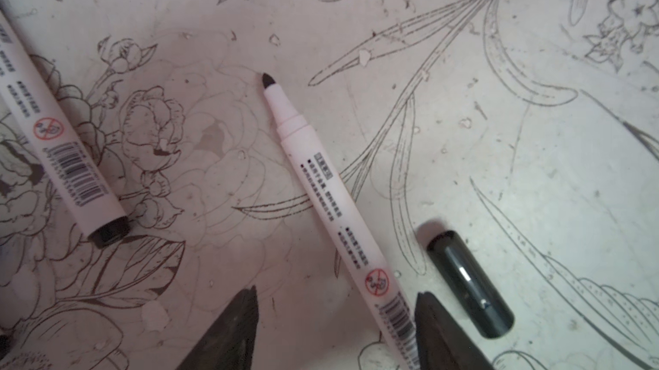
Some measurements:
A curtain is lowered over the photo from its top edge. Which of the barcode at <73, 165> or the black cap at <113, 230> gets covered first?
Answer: the barcode
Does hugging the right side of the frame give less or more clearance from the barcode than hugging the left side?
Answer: more
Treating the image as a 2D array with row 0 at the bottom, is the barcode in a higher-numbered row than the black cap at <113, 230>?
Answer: yes
